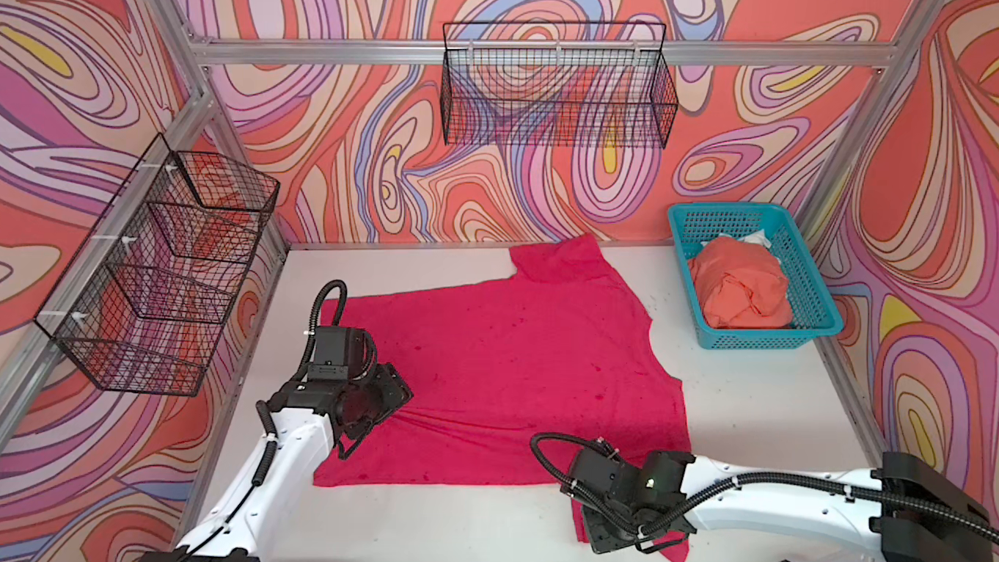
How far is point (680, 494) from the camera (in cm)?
55.9
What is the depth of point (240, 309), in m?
1.108
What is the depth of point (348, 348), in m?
0.683
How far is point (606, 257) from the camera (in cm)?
122.3
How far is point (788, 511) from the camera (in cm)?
48.7
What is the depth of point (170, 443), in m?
0.885
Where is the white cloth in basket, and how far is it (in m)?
(762, 242), 1.201 m
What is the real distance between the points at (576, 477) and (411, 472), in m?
0.370
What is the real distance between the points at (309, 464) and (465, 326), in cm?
57.1
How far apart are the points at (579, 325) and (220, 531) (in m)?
0.773
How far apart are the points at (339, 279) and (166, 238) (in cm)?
31.2
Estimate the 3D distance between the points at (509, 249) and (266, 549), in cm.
87.6
